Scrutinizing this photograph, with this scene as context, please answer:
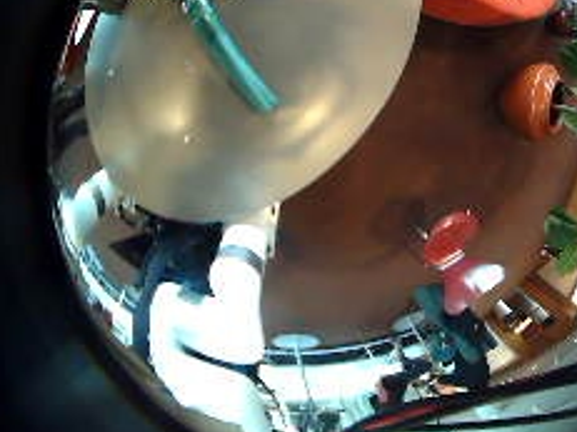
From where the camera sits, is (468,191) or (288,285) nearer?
(468,191)

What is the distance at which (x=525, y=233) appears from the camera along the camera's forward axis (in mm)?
1546

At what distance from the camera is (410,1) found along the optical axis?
0.430 ft

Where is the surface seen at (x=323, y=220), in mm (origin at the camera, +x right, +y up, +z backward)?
(239, -38, -1366)

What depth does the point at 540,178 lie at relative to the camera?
3.081 feet

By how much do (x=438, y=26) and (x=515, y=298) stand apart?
6.822 meters

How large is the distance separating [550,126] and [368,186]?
61.05 inches

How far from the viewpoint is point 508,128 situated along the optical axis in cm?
71.7

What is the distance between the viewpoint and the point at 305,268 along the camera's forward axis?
166.9cm

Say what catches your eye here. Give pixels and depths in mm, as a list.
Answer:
- round pot (530,101): 301 mm

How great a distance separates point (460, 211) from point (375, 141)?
1.181 meters

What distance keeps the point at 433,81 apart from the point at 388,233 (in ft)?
4.024

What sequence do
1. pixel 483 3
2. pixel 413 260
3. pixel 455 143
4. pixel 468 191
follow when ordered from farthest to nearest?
1. pixel 413 260
2. pixel 468 191
3. pixel 455 143
4. pixel 483 3

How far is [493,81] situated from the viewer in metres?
0.536

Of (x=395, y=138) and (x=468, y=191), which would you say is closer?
(x=395, y=138)

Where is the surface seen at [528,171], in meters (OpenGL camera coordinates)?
(2.670, 0.249, -0.918)

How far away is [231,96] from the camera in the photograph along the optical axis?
28.6cm

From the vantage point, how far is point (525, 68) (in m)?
0.243
